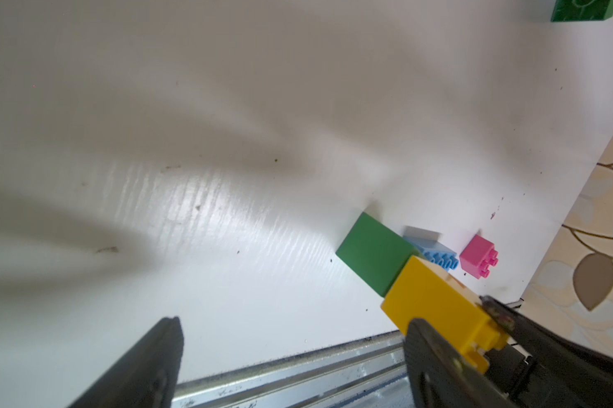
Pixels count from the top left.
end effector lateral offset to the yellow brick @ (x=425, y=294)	0.066 meters to the right
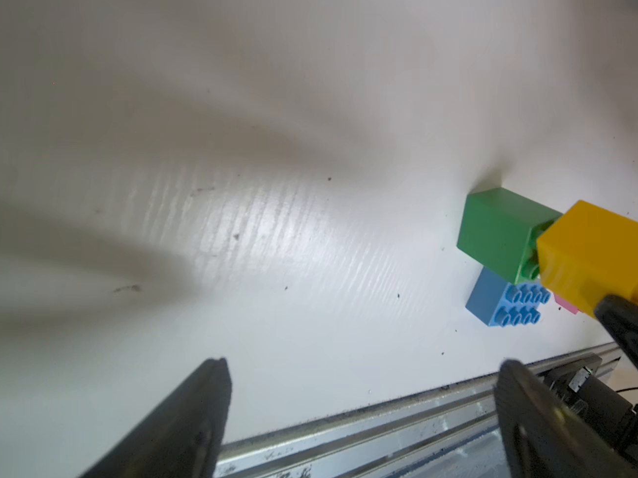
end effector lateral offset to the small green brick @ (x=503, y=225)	0.070 meters to the right
